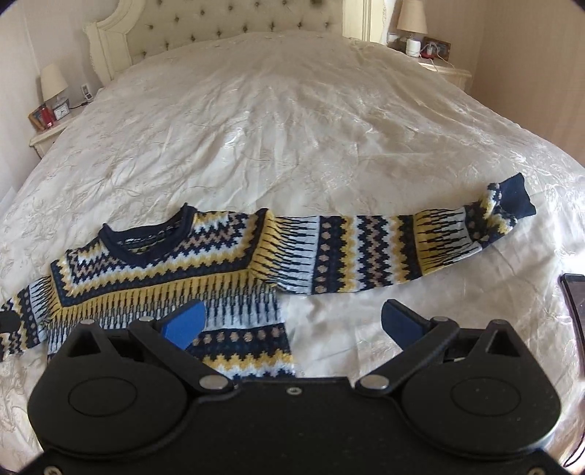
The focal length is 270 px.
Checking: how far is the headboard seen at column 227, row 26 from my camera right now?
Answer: Around 1161 millimetres
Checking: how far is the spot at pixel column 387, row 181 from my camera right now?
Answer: Around 436 millimetres
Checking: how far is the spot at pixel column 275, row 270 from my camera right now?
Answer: Around 359 millimetres
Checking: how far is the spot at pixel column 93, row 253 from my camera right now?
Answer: Around 393 millimetres
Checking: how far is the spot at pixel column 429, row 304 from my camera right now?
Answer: Around 316 millimetres
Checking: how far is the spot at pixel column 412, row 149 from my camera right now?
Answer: Around 478 millimetres
